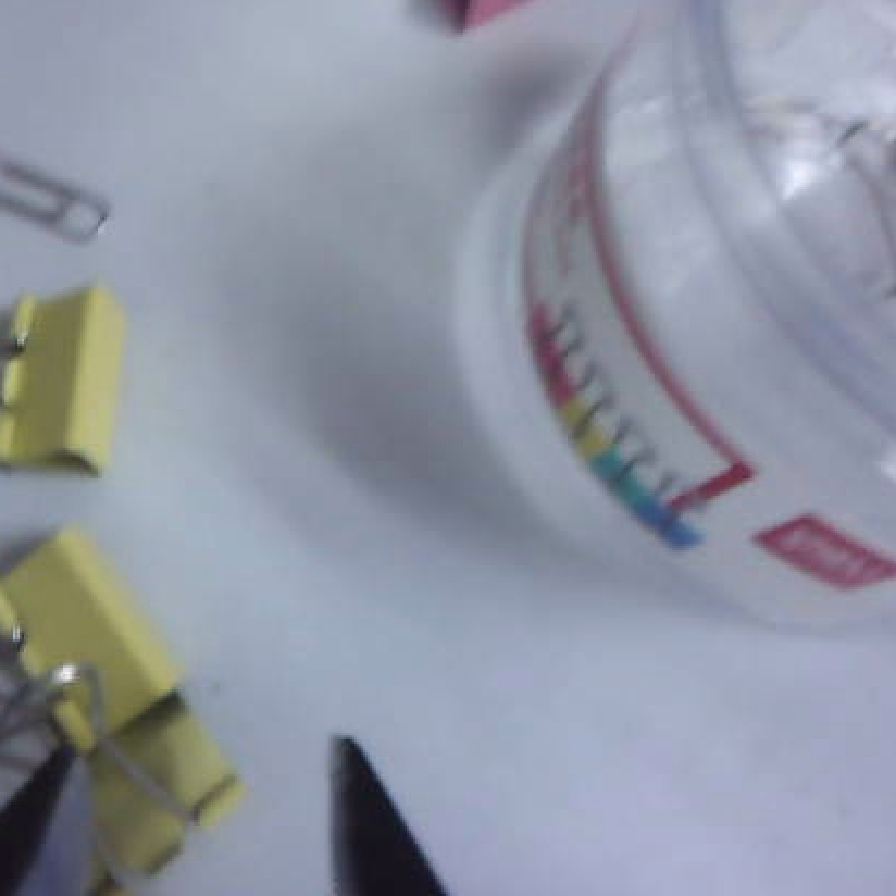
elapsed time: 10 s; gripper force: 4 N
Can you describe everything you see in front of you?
A clear plastic container with a printed label sits on a white surface at the upper right. Yellow binder clips and a metal paper clip lie on the left, and a bit of something pink shows at the top edge. The dark tips of my gripper poke in from the bottom, and the picture is somewhat blurry.
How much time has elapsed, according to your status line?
10 seconds
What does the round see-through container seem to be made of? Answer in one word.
Plastic
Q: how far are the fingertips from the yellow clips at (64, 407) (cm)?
About 6.1 centimeters.
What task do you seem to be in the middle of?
I seem to be picking up or sorting clips on a white surface.
